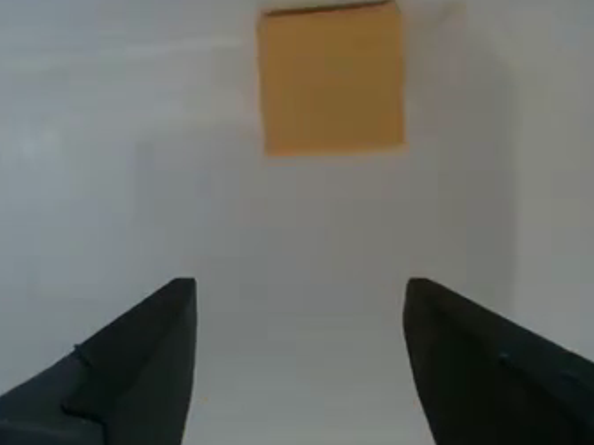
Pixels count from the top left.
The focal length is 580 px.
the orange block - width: 1.2 in
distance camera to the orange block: 4.7 in
